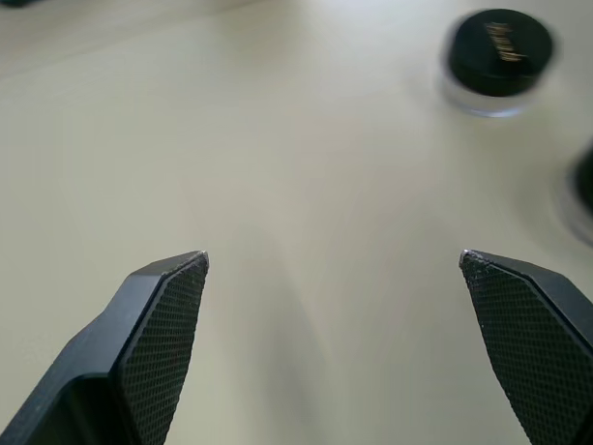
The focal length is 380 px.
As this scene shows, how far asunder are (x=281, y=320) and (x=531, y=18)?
0.197 metres

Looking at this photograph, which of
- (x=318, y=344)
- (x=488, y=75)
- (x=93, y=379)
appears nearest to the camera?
(x=93, y=379)

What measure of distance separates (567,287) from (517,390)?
0.023 meters

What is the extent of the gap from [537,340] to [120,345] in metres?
0.073

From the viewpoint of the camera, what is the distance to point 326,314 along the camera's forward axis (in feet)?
0.516

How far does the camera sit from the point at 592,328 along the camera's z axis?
0.062 metres

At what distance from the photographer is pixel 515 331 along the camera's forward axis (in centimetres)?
7.7

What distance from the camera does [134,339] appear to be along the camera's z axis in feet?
0.202

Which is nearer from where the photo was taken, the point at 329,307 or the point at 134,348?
the point at 134,348

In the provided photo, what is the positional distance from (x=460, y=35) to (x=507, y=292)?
0.553ft

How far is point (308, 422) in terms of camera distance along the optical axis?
0.135 m

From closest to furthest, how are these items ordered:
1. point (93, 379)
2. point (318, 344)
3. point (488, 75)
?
point (93, 379) → point (318, 344) → point (488, 75)

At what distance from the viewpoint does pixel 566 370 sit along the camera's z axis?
62 mm

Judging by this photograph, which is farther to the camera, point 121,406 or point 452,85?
point 452,85

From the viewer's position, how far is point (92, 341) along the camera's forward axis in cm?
6.1

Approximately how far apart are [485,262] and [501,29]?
16.2cm

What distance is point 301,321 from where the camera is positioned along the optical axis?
15.7 cm

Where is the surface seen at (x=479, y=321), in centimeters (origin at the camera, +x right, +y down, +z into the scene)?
(4.4, 2.4, 9.2)

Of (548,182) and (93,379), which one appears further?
(548,182)

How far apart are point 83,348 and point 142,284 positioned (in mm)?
15

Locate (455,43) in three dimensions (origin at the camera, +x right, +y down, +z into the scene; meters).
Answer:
(0.083, -0.094, 0.198)

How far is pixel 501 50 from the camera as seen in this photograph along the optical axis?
7.40 inches

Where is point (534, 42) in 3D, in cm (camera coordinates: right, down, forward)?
(11.9, -9.0, 18.8)
